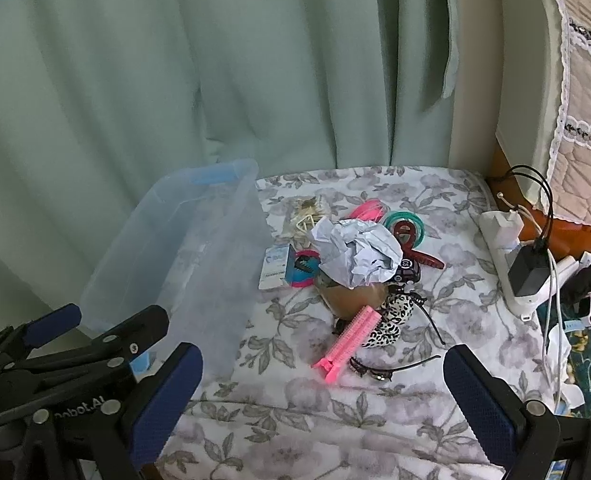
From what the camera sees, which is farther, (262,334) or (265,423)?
(262,334)

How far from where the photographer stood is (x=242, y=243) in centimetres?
40.2

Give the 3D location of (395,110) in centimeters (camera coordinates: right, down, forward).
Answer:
(18.0, -24.5, 48.2)

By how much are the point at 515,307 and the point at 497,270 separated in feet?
0.229

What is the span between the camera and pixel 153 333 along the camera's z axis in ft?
0.420

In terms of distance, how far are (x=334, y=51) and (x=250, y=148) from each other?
27.9 centimetres

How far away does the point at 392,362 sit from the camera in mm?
324

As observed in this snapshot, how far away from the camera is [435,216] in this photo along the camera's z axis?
468 millimetres

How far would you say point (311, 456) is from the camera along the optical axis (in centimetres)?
22.9

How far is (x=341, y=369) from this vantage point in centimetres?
33.6

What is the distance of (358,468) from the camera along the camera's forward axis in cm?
20.5

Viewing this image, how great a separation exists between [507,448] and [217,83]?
59.3cm

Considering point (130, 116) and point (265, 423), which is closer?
point (265, 423)

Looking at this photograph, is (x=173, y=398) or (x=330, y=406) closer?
(x=173, y=398)

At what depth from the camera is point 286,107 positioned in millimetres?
515

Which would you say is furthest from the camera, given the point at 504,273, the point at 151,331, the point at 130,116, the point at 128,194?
the point at 128,194

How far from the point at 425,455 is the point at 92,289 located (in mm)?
471

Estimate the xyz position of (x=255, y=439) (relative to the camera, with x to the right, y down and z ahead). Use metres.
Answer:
(-0.048, 0.212, 0.257)

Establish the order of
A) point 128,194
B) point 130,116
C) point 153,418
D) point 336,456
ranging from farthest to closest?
1. point 128,194
2. point 130,116
3. point 336,456
4. point 153,418

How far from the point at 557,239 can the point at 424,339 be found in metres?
0.304

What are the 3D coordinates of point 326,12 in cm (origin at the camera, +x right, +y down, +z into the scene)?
(3.7, -34.5, 33.7)

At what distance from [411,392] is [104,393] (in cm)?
32.3

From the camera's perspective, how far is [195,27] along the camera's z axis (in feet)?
1.242
